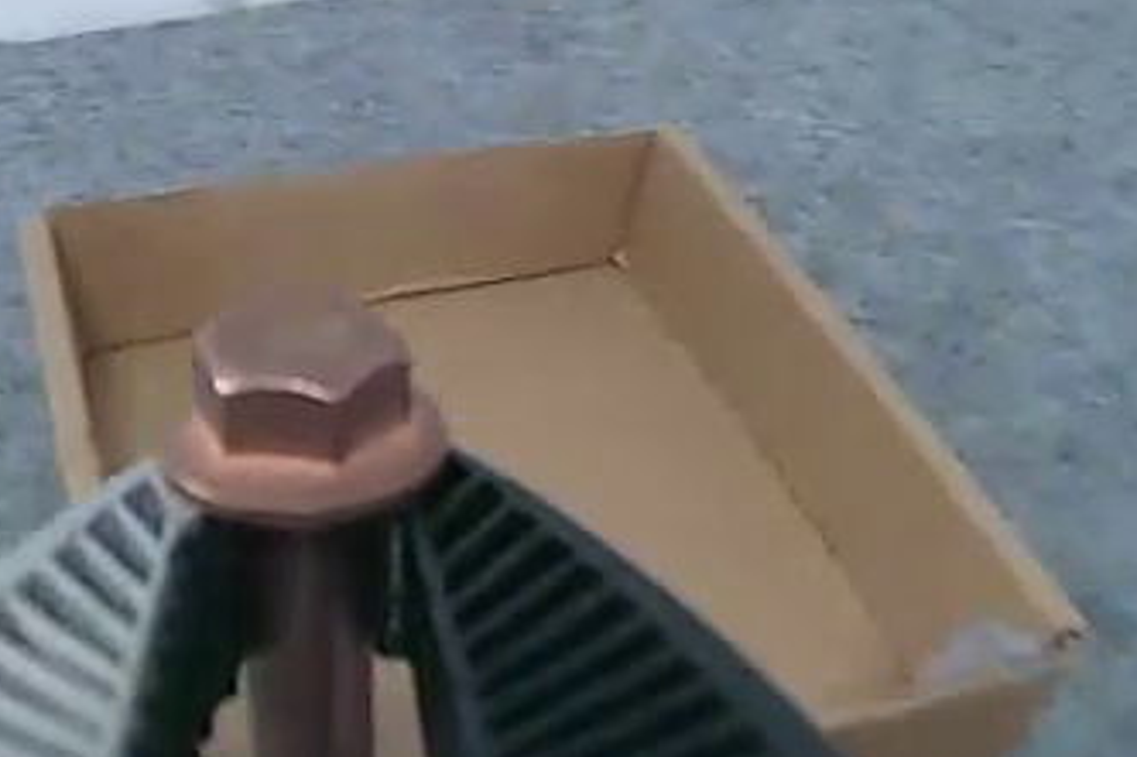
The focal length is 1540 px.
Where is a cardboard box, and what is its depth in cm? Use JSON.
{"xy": [618, 337], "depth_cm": 36.2}
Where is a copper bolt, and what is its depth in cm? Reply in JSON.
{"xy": [313, 433], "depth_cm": 10.6}
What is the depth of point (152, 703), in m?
0.090
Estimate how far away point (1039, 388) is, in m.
0.366
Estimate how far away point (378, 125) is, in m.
0.429
